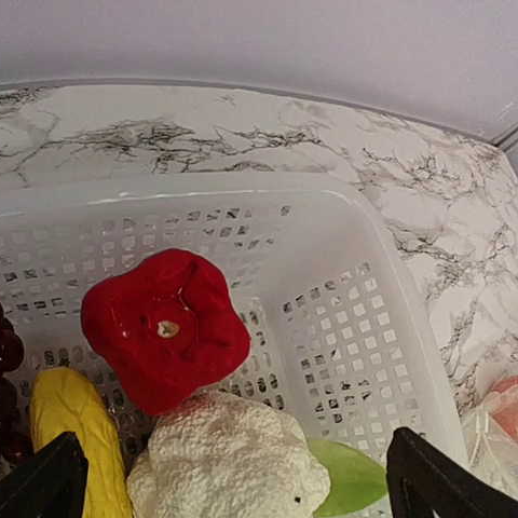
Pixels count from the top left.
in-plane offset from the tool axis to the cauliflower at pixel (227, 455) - left 0.4 cm, then down 5.5 cm
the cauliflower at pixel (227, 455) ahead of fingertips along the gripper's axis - 4.0 cm
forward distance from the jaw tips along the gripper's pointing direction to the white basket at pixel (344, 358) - 10.9 cm
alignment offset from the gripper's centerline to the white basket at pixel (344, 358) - right 6.8 cm, then down 5.4 cm
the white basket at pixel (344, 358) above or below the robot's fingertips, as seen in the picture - above
